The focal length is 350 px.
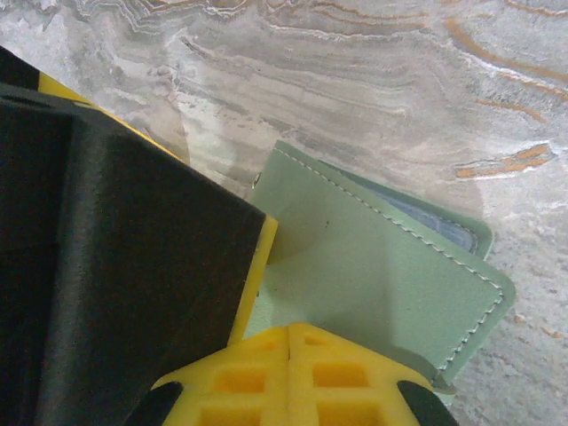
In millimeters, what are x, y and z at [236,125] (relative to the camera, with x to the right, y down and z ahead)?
(-18, -32, 127)

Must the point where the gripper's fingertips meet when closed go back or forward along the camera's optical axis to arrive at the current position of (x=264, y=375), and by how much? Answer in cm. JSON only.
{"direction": "back", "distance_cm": 2.5}

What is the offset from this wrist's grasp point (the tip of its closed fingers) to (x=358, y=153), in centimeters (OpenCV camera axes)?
(2.2, -5.4, 1.5)

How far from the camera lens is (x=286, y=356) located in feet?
0.24

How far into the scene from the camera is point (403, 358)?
3.08 inches

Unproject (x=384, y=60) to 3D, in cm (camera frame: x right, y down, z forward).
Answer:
(3.1, -4.8, 10.8)

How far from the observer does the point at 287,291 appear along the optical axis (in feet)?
0.32

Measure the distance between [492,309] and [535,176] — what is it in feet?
0.13

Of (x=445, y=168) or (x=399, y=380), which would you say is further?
(x=445, y=168)

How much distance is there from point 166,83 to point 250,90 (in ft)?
0.14

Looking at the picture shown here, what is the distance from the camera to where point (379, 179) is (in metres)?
0.10

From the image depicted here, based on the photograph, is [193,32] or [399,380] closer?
[399,380]

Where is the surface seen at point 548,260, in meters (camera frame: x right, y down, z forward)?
(0.065, 0.012, 0.085)

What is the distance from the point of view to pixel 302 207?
0.09 metres

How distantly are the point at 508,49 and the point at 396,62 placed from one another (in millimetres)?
30

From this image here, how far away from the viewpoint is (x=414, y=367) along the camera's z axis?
7.7cm

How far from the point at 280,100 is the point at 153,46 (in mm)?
70

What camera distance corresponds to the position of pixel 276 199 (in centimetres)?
9.9

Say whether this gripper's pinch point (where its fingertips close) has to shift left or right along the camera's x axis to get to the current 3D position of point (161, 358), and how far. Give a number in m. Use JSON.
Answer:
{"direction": "left", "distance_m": 0.024}

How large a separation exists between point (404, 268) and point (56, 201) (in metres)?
0.07

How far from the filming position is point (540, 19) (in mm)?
93

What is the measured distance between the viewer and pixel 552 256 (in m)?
0.09

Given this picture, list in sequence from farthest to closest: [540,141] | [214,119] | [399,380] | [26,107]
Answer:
[214,119] > [540,141] > [399,380] > [26,107]

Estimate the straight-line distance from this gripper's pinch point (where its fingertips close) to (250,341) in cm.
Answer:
1.6

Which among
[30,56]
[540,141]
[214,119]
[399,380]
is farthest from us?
[30,56]

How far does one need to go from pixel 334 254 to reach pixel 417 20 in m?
0.08

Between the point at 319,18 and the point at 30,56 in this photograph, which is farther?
the point at 30,56
